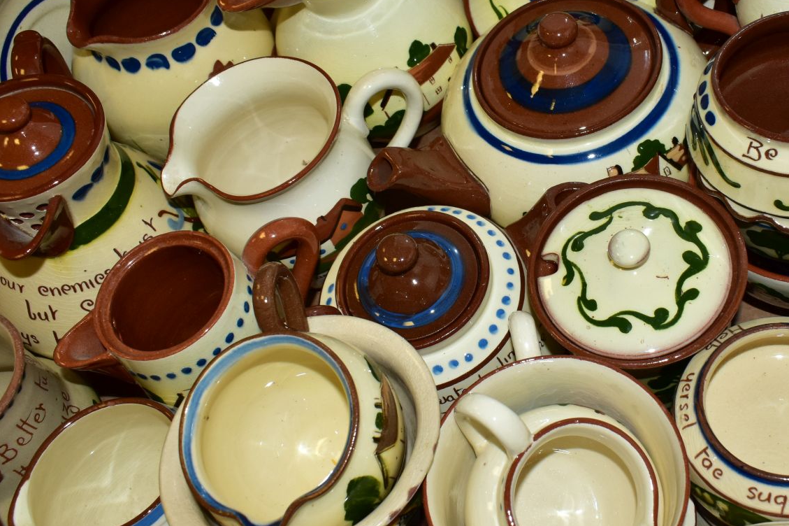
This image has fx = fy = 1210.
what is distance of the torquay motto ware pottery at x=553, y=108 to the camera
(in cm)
approx. 62.8 centimetres

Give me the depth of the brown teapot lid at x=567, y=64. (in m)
approx. 0.625 metres

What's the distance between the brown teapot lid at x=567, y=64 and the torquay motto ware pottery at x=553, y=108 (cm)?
approx. 2.3 centimetres

